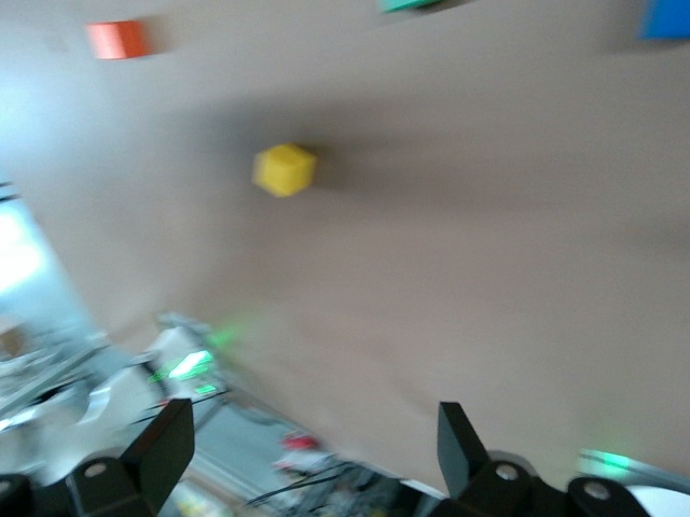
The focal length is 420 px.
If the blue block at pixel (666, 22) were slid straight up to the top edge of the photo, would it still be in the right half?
Yes.
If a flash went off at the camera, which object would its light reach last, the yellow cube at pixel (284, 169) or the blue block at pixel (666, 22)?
The yellow cube.
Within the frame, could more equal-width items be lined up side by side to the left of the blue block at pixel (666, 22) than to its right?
Yes.
